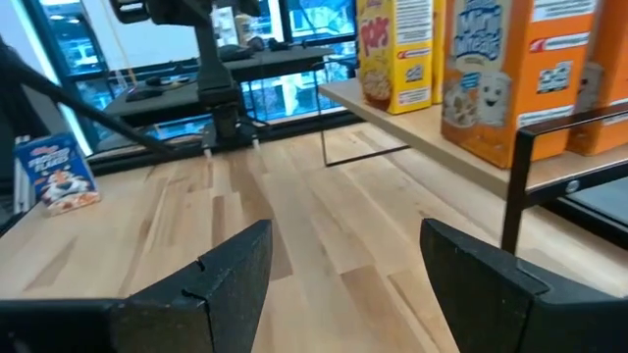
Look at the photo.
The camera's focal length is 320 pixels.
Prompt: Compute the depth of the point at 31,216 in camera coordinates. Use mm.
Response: 535 millimetres.

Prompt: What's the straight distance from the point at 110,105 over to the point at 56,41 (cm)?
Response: 274.0 centimetres.

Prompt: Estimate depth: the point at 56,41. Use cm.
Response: 292.0 centimetres.

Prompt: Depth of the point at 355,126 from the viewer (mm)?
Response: 768 millimetres.

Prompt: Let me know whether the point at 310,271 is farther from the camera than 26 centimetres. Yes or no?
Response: Yes.

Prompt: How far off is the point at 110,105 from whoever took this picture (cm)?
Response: 106.1 centimetres.

